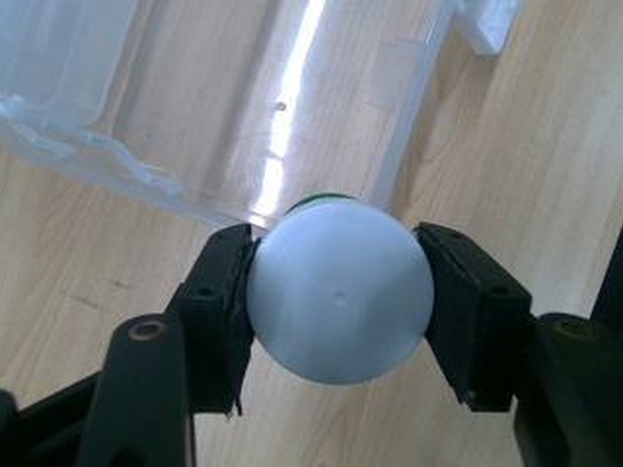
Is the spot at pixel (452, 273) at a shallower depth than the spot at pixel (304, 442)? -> Yes.
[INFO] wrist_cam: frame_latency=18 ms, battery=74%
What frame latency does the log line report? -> 18 ms
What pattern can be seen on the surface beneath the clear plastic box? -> Wood grain
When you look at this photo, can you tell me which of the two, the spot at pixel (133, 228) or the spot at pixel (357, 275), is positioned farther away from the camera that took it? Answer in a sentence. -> The spot at pixel (133, 228) is deeper.
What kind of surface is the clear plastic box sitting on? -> It is sitting on a light brown, wood-look surface.
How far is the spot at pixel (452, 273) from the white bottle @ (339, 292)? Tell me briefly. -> Around 2.2 centimeters, point to point.
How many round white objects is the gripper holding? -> One
